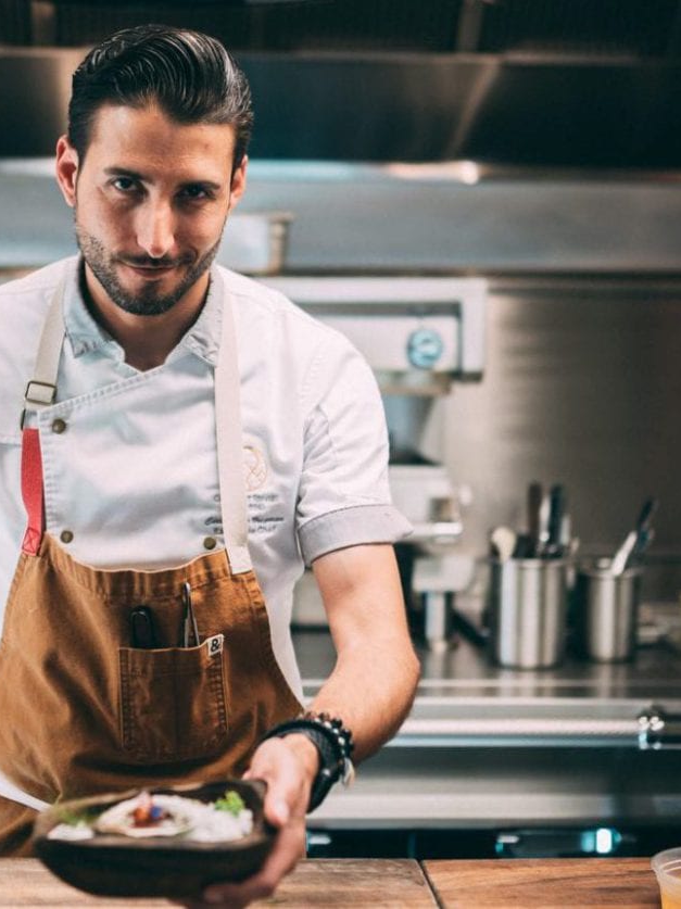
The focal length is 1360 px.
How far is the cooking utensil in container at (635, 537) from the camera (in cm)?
321.7
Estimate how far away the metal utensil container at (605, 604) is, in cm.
315.4
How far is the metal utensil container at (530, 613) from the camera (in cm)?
308.4
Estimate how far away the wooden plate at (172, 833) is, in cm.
125.4
